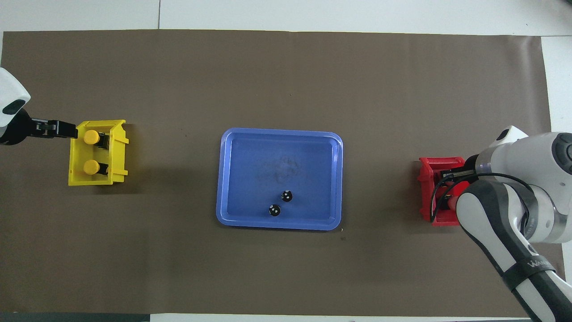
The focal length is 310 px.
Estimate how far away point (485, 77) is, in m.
0.885
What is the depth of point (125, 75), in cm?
88.3
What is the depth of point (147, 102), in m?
0.877
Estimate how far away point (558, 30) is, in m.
0.896
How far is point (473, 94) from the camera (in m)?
0.879
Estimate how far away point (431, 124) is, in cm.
87.2
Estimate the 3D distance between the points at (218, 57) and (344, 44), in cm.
37.0
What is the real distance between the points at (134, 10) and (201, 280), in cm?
80.5
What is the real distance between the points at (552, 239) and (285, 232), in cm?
55.6
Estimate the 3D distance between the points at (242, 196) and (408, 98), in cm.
54.7
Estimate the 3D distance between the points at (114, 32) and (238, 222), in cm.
66.9
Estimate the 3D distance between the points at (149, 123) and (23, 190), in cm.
38.6
